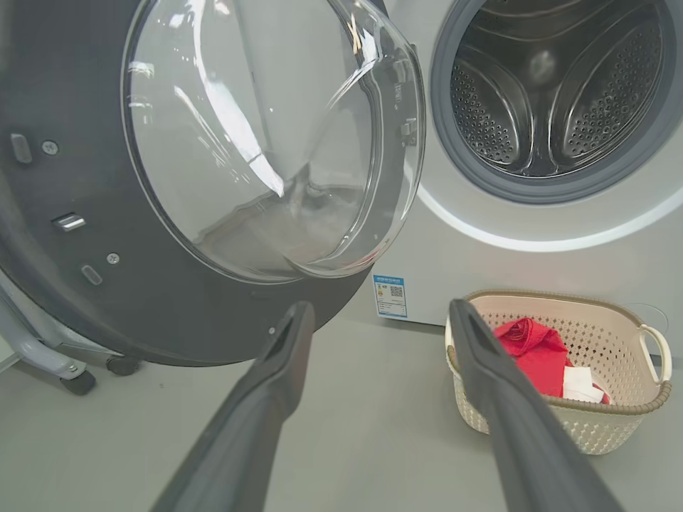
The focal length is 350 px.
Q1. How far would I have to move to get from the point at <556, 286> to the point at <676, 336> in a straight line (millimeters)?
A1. Best guess: 213 mm.

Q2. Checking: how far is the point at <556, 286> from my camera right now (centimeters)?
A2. Estimated at 54.5 cm.

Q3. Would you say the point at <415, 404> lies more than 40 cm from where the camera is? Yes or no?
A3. Yes

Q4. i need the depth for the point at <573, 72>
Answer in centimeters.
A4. The camera is 65.7 cm from the point at <573, 72>.

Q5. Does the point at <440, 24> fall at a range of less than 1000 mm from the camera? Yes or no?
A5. Yes

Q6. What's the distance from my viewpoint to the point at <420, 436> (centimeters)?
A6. 46.7 cm or so.

